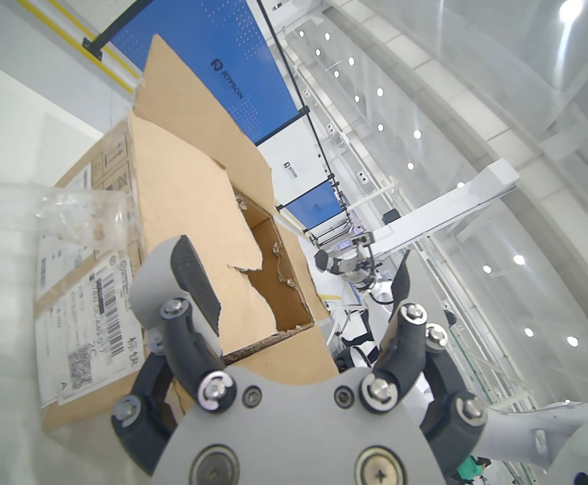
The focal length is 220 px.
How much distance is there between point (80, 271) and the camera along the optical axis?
6.53 inches

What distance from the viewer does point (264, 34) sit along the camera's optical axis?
1734 mm

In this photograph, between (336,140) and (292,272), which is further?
(336,140)

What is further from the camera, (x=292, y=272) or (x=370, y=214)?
(x=370, y=214)

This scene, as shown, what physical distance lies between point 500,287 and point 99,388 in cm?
975.3

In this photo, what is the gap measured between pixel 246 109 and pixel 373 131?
7.56 metres

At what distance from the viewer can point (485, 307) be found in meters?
7.18

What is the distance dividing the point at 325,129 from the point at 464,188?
16.468 ft

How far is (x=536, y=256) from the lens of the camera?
5.70 meters

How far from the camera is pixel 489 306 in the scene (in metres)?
7.15

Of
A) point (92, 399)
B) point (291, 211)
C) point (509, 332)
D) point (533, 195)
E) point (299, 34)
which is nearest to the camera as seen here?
point (92, 399)

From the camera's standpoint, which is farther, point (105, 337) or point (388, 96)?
point (388, 96)

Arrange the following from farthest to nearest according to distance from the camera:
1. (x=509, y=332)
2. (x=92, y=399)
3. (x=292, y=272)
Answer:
(x=509, y=332)
(x=292, y=272)
(x=92, y=399)

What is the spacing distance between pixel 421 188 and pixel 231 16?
7.77 m

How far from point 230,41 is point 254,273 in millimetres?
2079

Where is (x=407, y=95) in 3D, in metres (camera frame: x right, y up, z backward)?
(3.876, 5.312, -7.643)

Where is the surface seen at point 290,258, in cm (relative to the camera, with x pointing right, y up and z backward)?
(-1.9, -3.3, -45.0)

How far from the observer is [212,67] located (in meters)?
1.76

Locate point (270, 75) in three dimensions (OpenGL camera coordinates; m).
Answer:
(-0.271, 1.538, -1.956)

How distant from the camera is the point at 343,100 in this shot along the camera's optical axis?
836.8cm

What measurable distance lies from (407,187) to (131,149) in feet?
28.77

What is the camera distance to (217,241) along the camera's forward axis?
0.715ft

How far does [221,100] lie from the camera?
6.621 ft
